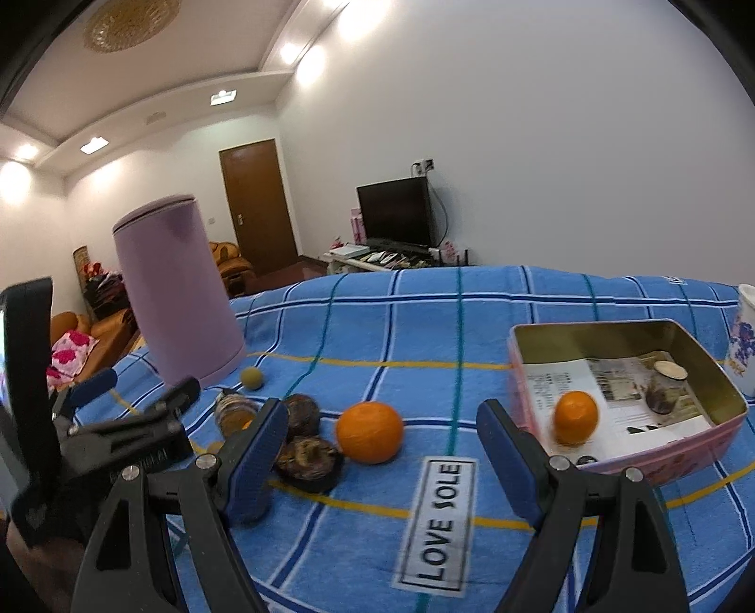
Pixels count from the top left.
> Check whether the width of the large orange is under 1 inch. Return a boolean.
False
> Which object lies further away from the lens, the tall lilac kettle or the pink tin?
tall lilac kettle
> What is the depth value of the small brownish round fruit? In inches, please. Just the number.
11.1
